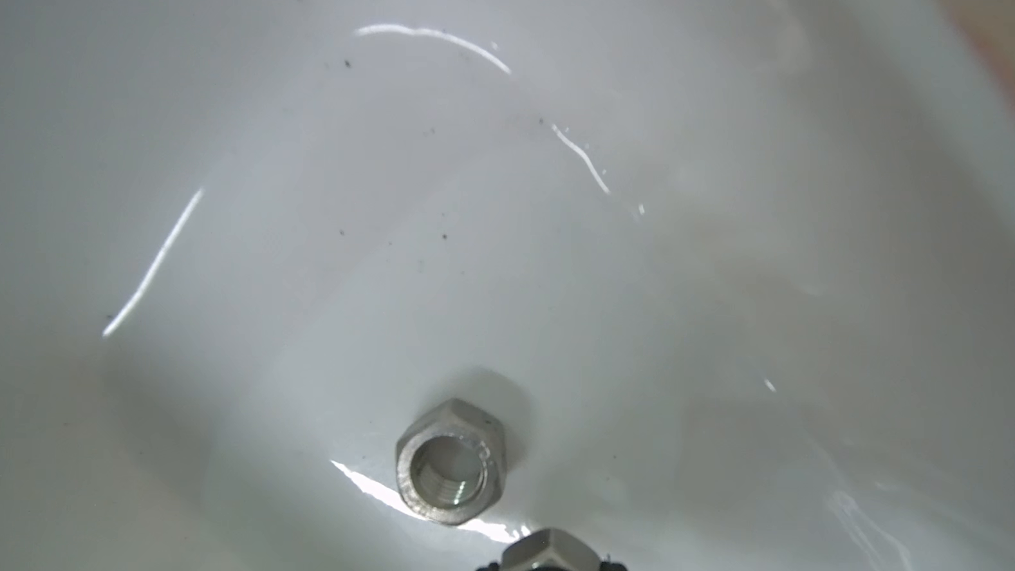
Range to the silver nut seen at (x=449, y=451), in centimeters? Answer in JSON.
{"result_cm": 11.0}
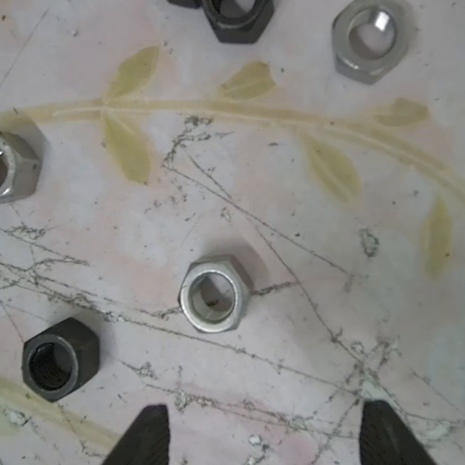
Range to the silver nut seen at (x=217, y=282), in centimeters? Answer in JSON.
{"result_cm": 14.9}
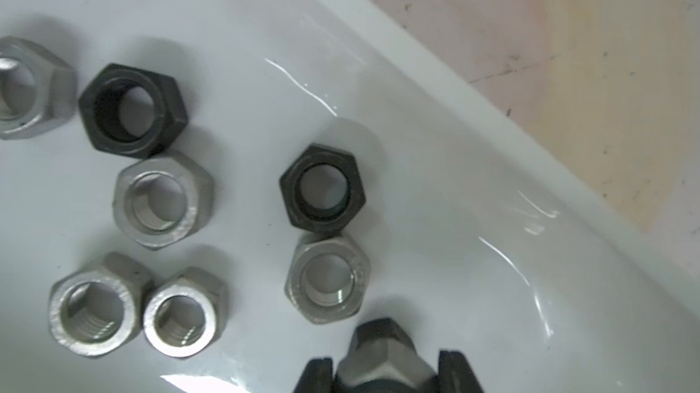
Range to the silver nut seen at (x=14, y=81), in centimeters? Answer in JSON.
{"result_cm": 11.7}
